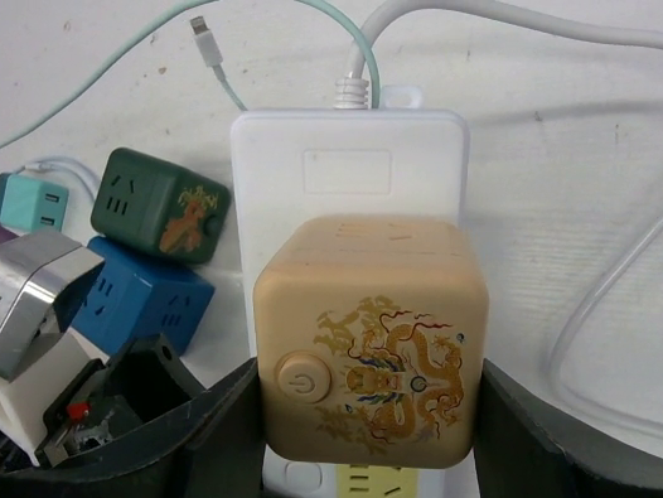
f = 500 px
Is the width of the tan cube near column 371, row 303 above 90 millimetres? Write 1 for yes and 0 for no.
0
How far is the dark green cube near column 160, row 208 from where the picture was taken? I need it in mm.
It's roughly 291 millimetres from the lens.
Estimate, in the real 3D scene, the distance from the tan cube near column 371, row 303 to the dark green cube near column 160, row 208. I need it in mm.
Roughly 225 millimetres.
